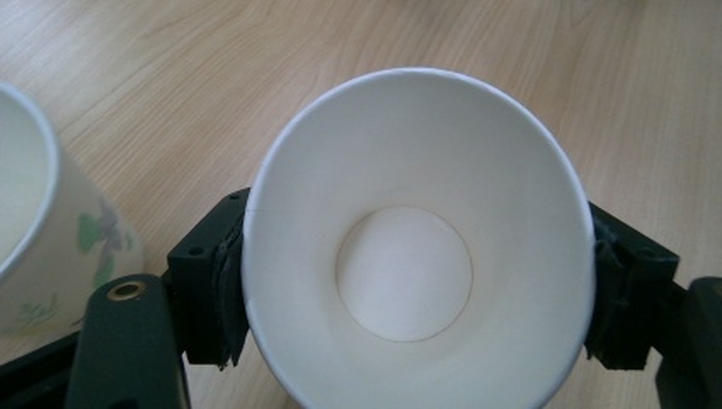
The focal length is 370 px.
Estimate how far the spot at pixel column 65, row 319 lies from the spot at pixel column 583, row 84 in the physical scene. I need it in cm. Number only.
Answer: 29.2
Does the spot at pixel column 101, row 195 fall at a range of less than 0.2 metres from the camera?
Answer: Yes
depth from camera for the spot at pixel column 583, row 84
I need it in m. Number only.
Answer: 0.238
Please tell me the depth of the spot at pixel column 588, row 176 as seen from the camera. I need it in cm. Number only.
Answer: 21.0
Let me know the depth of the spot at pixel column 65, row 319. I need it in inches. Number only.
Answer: 4.7
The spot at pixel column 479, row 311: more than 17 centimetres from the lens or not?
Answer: No
